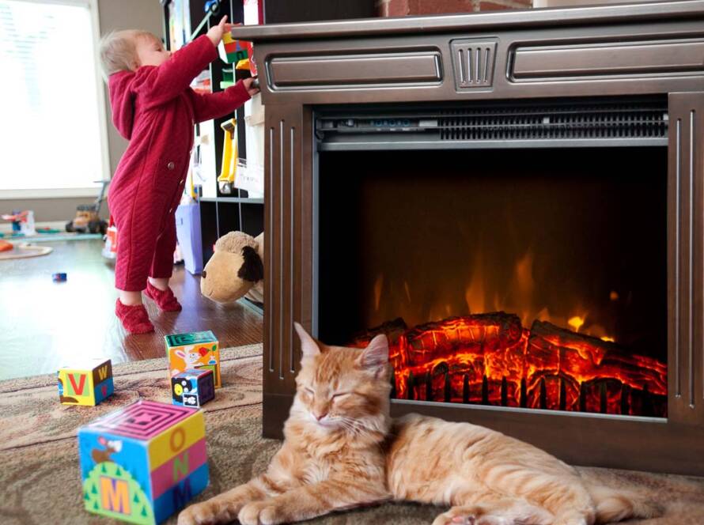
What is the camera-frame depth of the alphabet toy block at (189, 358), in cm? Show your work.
Edge pixels: (215, 335), (215, 387)
Real span across the view ≈ 13.7 cm
Span in pixels = 387 - 335 = 52 px
Focal length ≈ 610 px
Distance from the camera = focal length * real span / span in pixels = 610 * 13.7 / 52 = 160.7 cm
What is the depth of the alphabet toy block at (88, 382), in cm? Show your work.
Edge pixels: (57, 382), (113, 382)
Real span across the view ≈ 14.0 cm
Span in pixels = 113 - 57 = 56 px
Distance from the camera = focal length * real span / span in pixels = 610 * 14.0 / 56 = 152.5 cm
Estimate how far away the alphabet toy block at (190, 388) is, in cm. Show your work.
Edge pixels: (171, 388), (215, 388)
Real span across the view ≈ 10.8 cm
Span in pixels = 215 - 171 = 44 px
Distance from the camera = focal length * real span / span in pixels = 610 * 10.8 / 44 = 149.7 cm
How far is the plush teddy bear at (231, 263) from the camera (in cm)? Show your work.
Edge pixels: (231, 231), (231, 303)
Real span across the view ≈ 27.5 cm
Span in pixels = 303 - 231 = 72 px
Distance from the camera = focal length * real span / span in pixels = 610 * 27.5 / 72 = 233.0 cm
